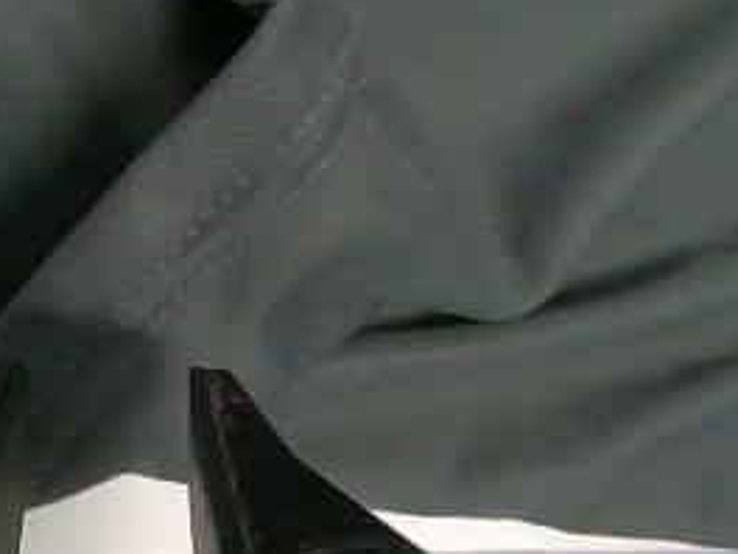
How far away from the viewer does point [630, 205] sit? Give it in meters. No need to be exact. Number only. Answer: 0.21
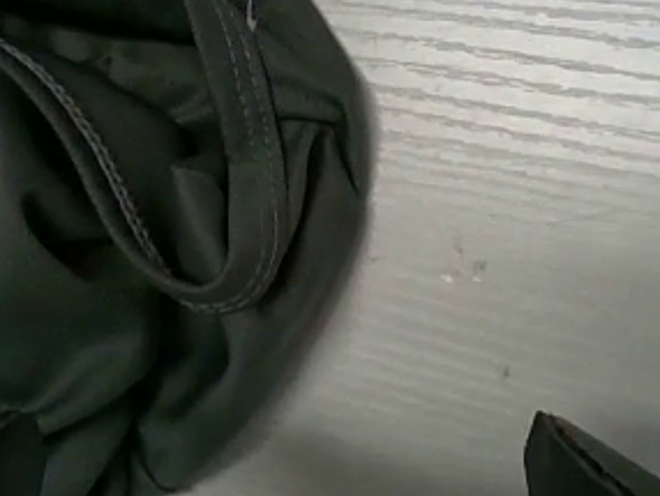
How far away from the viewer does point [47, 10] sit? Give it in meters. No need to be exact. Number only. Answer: 0.20
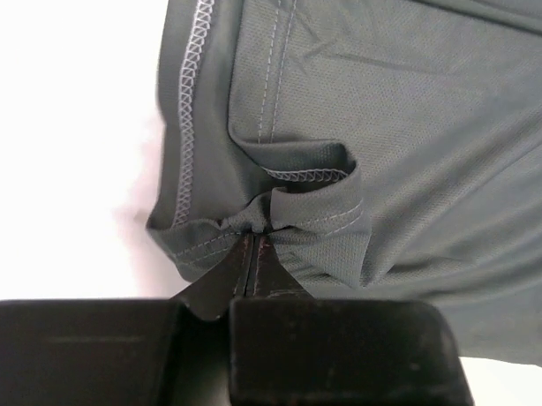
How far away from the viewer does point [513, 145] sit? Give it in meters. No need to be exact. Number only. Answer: 0.18
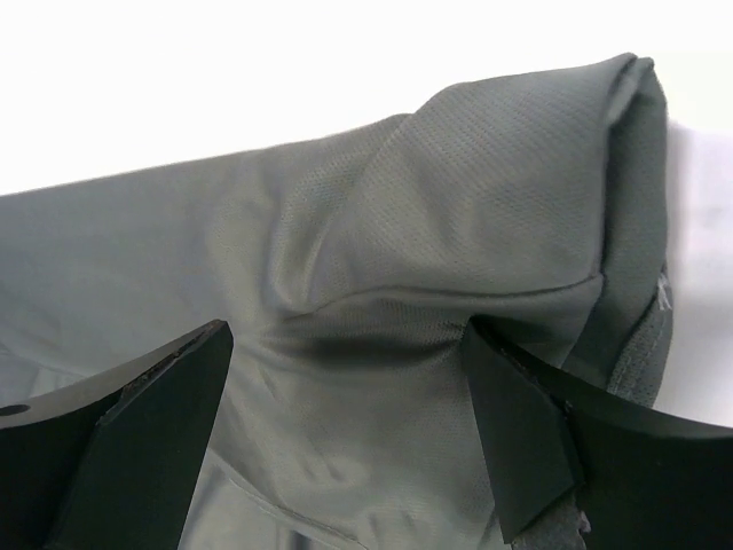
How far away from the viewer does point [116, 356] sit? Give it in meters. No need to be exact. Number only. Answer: 0.26
